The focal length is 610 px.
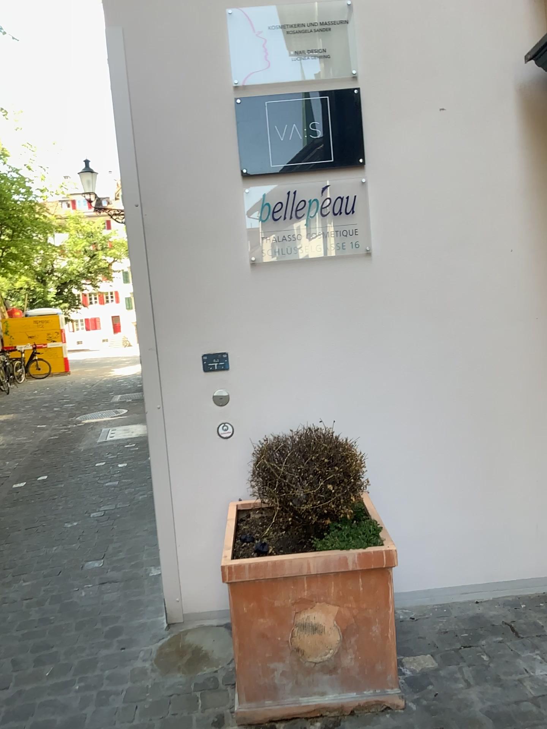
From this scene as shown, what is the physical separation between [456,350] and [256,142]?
1.19 meters

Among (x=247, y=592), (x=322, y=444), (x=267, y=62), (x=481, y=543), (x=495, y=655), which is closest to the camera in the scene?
(x=247, y=592)

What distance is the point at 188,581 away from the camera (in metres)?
2.58

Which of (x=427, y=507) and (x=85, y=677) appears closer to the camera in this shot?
(x=85, y=677)

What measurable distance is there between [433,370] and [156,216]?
131 centimetres

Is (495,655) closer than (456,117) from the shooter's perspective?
Yes

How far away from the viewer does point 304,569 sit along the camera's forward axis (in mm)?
1928

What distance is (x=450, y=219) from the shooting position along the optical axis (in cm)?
251

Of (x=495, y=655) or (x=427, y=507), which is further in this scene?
(x=427, y=507)

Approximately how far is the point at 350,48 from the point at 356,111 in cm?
25

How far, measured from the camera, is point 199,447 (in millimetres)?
2551

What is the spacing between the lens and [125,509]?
13.7 ft

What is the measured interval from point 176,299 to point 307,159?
777 mm

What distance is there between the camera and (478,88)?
8.11 feet

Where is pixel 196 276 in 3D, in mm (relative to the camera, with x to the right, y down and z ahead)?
(-321, -355, 2506)

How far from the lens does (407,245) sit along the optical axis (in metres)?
2.51

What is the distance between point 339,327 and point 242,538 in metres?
0.93

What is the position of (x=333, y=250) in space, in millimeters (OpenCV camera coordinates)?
(242, -461, 2508)

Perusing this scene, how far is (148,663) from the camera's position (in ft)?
7.72

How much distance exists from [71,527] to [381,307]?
259 centimetres

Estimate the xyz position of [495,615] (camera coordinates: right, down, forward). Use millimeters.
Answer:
(895, 1023, 2463)

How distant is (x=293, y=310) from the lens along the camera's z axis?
8.28ft

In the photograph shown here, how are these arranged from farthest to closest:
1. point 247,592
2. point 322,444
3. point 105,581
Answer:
point 105,581, point 322,444, point 247,592
